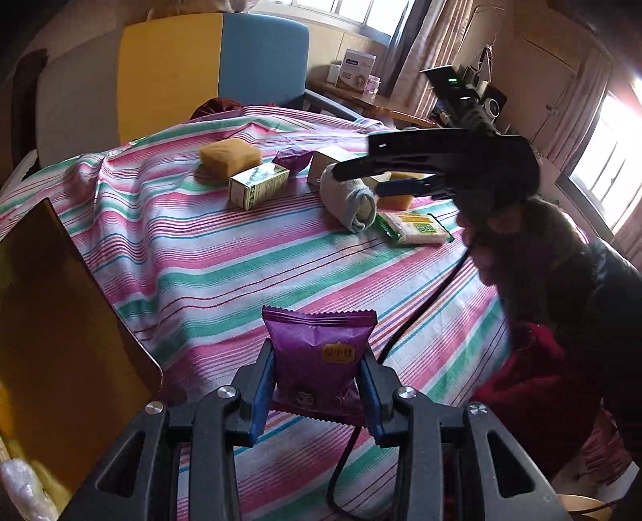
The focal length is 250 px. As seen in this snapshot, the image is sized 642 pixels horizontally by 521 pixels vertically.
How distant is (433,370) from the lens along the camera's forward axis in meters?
0.187

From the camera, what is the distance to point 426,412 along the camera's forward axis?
62 millimetres

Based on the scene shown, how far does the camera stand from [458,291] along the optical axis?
25.8 cm

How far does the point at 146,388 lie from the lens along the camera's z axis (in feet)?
0.421

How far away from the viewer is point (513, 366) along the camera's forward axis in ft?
0.651

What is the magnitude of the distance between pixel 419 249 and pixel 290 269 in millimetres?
171

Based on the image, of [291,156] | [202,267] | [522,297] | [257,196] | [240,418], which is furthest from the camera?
[291,156]

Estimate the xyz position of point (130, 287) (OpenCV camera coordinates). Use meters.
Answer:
(-0.153, 0.007, 0.162)

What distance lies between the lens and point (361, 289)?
8.86 inches

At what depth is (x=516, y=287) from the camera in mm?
137

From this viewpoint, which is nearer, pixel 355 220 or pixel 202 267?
pixel 202 267

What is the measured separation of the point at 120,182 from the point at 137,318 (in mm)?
229

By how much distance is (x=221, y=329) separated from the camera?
0.163m

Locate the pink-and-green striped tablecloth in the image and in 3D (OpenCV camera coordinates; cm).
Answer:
[225,264], at (-7.8, -1.4, 20.4)

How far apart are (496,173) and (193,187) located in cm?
29.7

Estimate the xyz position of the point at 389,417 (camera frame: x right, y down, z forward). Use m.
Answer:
(0.023, 0.043, 0.067)

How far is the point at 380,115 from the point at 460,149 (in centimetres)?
96.6

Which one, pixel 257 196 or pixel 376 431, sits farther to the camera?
pixel 257 196
